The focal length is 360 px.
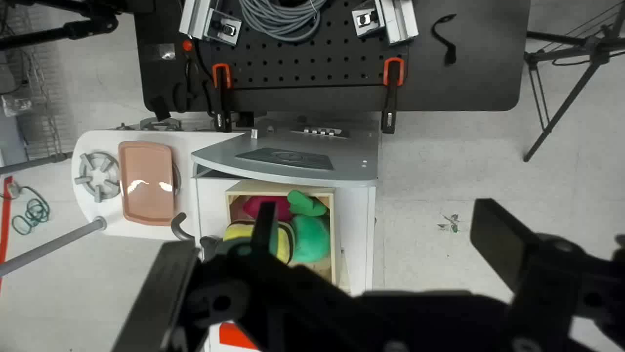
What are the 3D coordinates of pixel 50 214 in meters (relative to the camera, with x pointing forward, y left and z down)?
(1.584, 1.155, 0.173)

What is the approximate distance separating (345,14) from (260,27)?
0.123m

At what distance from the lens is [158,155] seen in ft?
2.886

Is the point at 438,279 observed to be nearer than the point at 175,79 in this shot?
No

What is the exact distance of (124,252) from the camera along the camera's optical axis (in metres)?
1.547

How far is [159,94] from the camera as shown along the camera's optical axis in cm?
60.6

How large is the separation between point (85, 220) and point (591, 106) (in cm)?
193.0

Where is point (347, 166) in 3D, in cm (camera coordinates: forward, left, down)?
(47.6, -4.8, -1.2)

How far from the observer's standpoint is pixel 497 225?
0.460 ft

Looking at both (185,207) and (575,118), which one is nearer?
(185,207)

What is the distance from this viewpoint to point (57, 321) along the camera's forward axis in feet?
5.664

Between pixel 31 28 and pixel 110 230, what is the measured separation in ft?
3.118

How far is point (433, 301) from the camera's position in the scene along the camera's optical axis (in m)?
0.094

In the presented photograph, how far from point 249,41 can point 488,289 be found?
1.182 metres

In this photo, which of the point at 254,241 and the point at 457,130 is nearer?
the point at 254,241

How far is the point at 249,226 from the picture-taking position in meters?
0.399

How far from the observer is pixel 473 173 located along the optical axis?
1192mm

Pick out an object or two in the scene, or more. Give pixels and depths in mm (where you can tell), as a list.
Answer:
- plushy (283, 245)
- cupboard (359, 234): 463 mm
- green toy (311, 238): 410 mm
- basket (334, 234): 412 mm
- black table (332, 100): 554 mm
